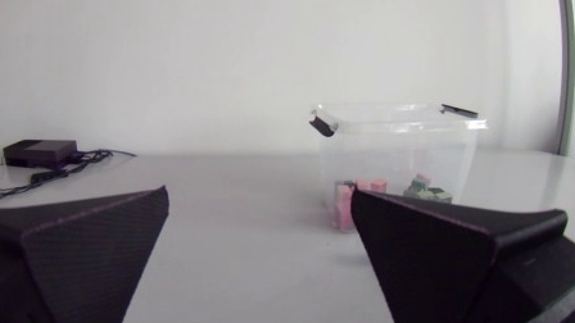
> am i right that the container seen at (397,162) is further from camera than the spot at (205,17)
no
